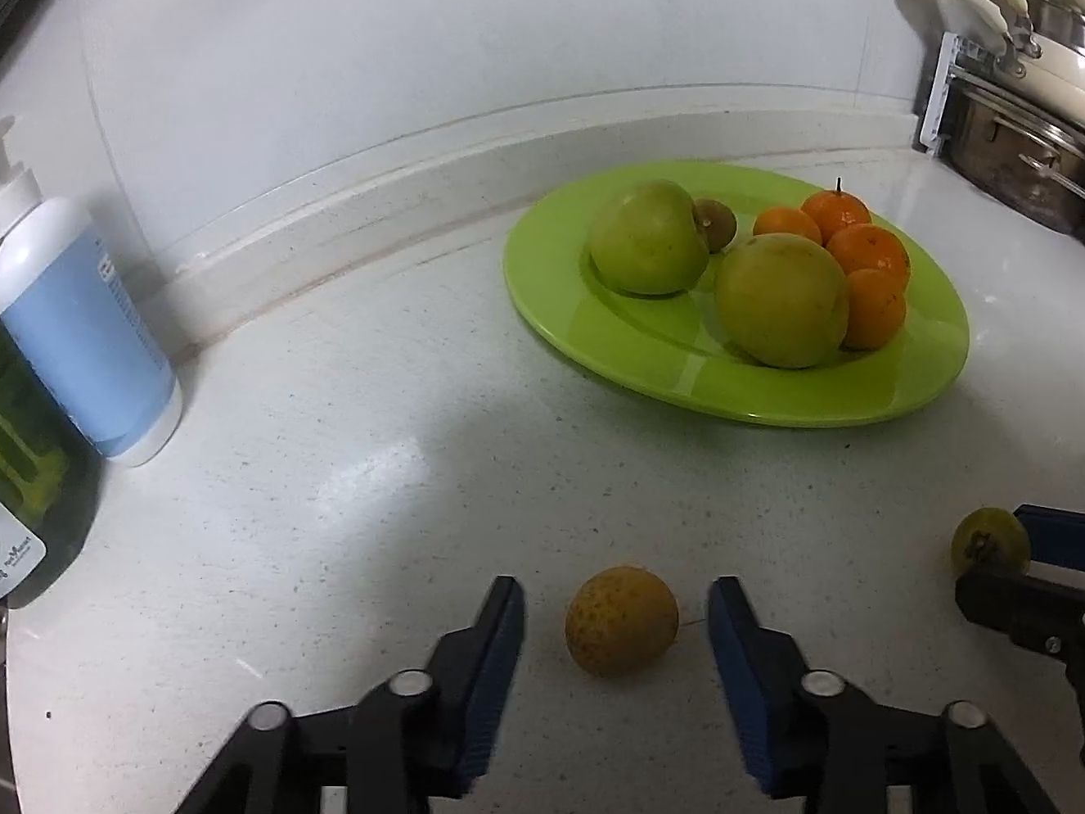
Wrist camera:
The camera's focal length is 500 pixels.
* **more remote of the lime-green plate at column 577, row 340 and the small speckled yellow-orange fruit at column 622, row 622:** lime-green plate
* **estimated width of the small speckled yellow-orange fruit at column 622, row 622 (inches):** 1
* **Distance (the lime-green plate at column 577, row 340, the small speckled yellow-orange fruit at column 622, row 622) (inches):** 4
